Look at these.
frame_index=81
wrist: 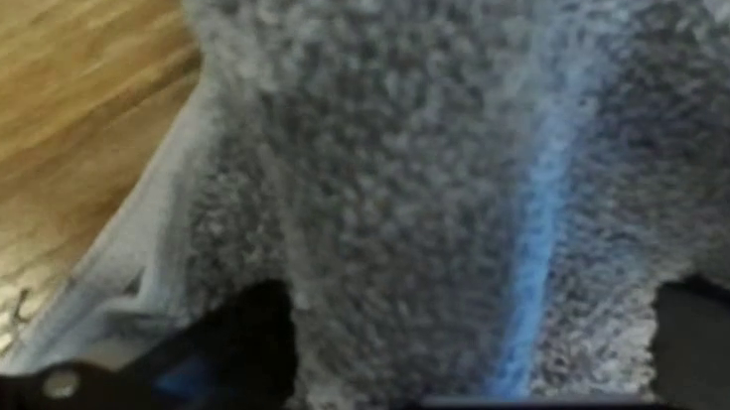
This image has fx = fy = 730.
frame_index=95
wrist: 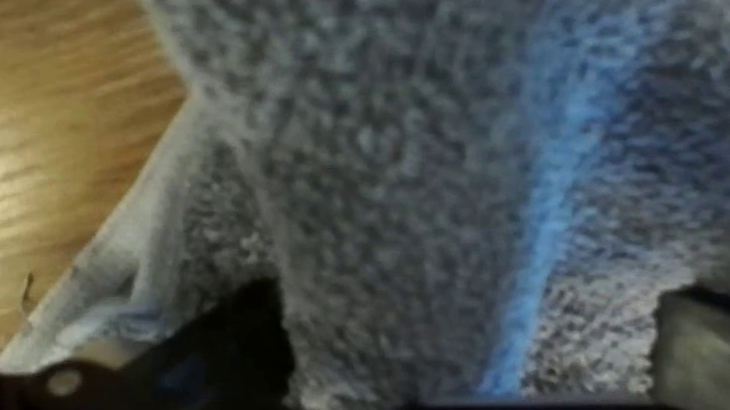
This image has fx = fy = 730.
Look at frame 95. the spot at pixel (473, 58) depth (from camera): 106 millimeters
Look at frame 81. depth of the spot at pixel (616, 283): 134 millimeters
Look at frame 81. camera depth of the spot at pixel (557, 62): 116 millimeters
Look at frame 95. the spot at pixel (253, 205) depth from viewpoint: 122 millimeters
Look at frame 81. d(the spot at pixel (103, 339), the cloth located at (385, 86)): 72 millimeters
